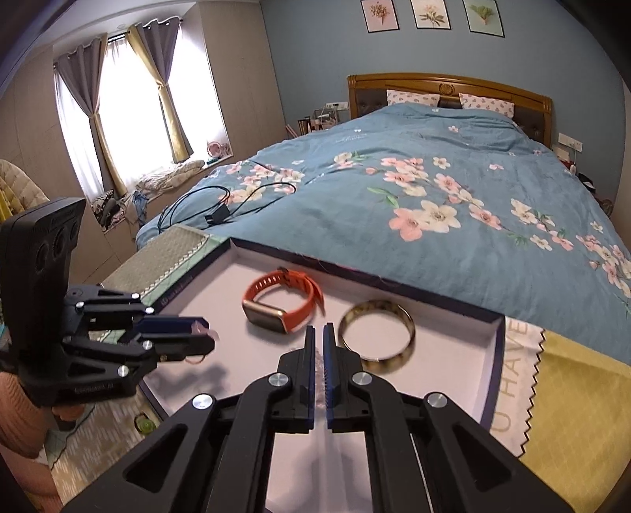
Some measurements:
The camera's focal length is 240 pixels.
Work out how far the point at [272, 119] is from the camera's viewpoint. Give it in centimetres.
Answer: 232.7
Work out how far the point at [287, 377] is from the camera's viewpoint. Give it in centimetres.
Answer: 7.9
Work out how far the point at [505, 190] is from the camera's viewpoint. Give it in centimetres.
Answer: 54.0
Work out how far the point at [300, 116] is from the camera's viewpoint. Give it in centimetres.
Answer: 232.8
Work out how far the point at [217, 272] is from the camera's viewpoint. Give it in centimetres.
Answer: 27.5
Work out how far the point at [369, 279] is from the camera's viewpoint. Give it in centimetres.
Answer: 19.9
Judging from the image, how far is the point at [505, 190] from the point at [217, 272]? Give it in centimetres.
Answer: 78.8
